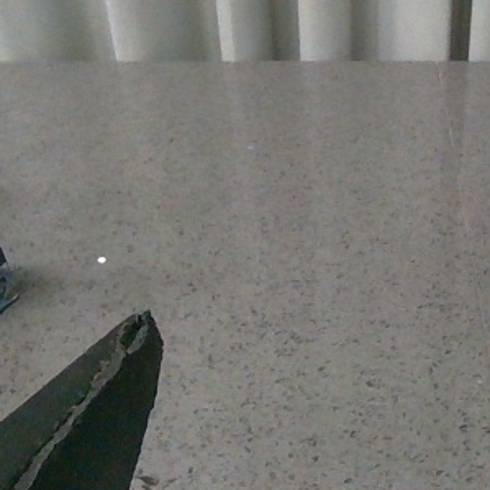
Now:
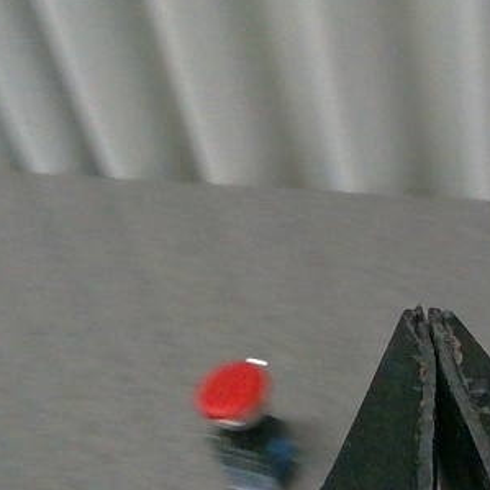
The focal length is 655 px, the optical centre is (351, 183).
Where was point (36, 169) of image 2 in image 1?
out of view
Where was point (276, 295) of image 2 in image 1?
out of view
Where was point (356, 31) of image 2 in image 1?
out of view
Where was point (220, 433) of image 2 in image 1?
out of view
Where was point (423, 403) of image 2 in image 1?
on the gripper
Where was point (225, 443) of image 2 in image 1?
out of view
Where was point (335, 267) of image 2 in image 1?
out of view
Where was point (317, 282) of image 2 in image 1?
out of view
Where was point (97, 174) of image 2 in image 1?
out of view
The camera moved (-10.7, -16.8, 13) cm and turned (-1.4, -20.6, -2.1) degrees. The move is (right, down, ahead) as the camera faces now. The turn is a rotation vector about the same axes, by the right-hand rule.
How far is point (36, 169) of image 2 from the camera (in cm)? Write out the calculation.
In image 1: out of view, so can't triangulate
Estimated depth ≈ 78.5 cm
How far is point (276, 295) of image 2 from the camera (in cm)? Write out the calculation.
In image 1: out of view, so can't triangulate
Estimated depth ≈ 52.6 cm
